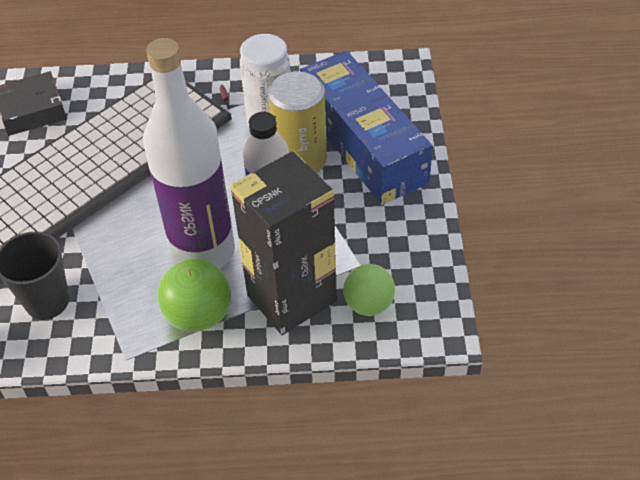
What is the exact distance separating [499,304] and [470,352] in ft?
3.55

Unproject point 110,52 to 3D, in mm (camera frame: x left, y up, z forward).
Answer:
(576, 515, 2656)

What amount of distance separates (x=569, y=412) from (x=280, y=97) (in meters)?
1.10

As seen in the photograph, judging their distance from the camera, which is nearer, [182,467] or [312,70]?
[312,70]

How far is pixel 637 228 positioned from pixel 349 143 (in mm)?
1248

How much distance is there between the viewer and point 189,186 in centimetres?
99.6

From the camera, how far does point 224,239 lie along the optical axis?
1090mm

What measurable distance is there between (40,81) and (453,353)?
66.2 centimetres

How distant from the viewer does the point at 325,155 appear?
1.20 meters

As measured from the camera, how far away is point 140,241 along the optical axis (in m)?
1.15

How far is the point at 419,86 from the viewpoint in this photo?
1301 millimetres

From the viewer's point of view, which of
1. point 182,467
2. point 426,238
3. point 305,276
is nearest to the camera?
point 305,276

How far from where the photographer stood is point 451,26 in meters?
2.68

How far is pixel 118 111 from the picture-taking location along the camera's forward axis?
4.141 feet

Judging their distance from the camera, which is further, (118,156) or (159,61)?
(118,156)

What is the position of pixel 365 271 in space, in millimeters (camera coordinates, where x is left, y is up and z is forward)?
(-49, -34, 1039)

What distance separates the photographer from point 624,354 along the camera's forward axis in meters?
2.01

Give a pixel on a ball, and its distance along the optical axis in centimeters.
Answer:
[369, 289], 103.0 centimeters

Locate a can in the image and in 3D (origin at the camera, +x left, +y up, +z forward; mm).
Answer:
(300, 115), at (22, 143, 1114)
